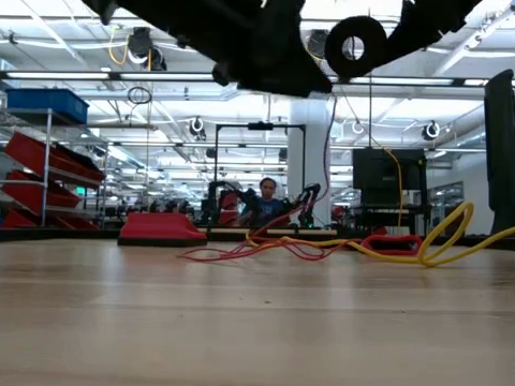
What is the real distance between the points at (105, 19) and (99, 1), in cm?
1.9
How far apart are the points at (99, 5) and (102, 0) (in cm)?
0.5
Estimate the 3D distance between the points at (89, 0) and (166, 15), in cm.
9.0
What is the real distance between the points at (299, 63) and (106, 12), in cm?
16.7
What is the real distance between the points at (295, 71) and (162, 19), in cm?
12.3
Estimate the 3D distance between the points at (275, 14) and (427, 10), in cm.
15.7
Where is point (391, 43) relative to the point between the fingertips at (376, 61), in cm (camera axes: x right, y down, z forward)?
0.8, -1.1, -2.6
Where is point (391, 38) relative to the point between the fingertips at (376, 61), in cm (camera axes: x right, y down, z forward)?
0.7, -1.6, -2.9
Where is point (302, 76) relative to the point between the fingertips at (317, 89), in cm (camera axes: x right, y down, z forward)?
-2.2, 0.2, -4.6
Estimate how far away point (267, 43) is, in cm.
25.0
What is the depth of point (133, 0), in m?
0.29
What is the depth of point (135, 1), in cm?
28.8
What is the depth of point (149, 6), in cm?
29.0
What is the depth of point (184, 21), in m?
0.29
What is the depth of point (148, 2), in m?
0.29
